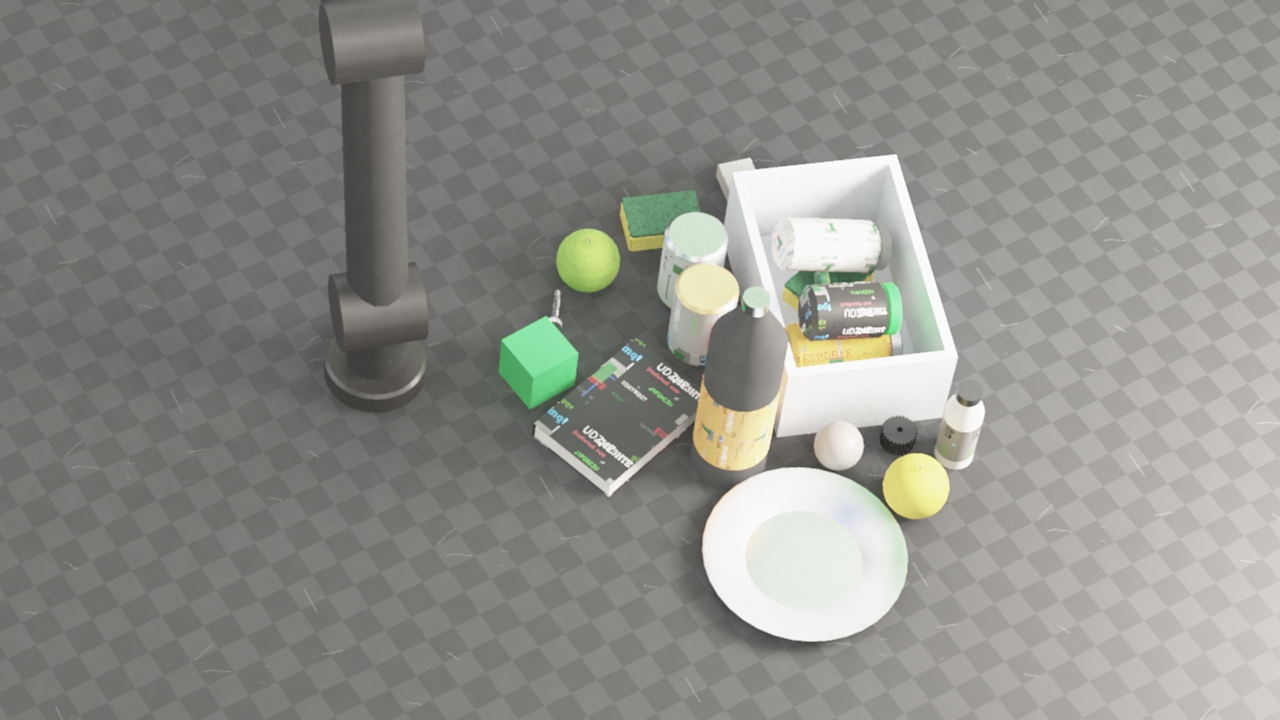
Distance, the spot at pixel (848, 209) to the ball located at (838, 445) in m? Roughly is fine.
0.4
Give the depth of the ball located at (838, 445) relative to the camera. (Unit: m) Roughly is fine.
4.5
Work out how far the bolt located at (556, 310) is from the camera's viewpoint. (Unit: m) Roughly is fine.
4.7
Let me know the depth of the bottle located at (739, 392). (Unit: m) Roughly is fine.
4.4
Give me the range from the camera to the spot at pixel (124, 102). (Unit: m) Roughly is fine.
4.8
Now find how far the spot at pixel (887, 297) is from the bolt located at (556, 310). (Unit: m) Roughly is fine.
0.4
Let me know the depth of the spot at pixel (884, 402). (Unit: m) Roughly is fine.
4.6
What's the depth to the spot at pixel (887, 297) in m? Roughly is fine.
4.6
